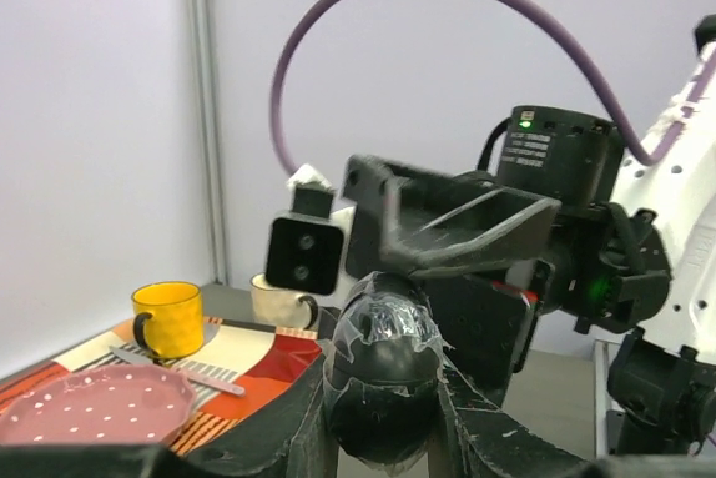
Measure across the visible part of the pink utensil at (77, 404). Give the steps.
Actual size ≈ 19.5 cm
Edge pixels: (13, 404), (193, 404)
Size in pixels = 193 − 13 = 180 px
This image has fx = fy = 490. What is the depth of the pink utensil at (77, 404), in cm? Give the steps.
Depth = focal length × actual size / size in pixels = 490 × 19.5 / 180 = 53.1 cm
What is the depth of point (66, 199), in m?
0.689
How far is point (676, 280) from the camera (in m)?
0.420
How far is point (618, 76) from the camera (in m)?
0.644
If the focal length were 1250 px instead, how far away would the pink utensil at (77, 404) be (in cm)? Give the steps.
Depth = focal length × actual size / size in pixels = 1250 × 19.5 / 180 = 135.4 cm
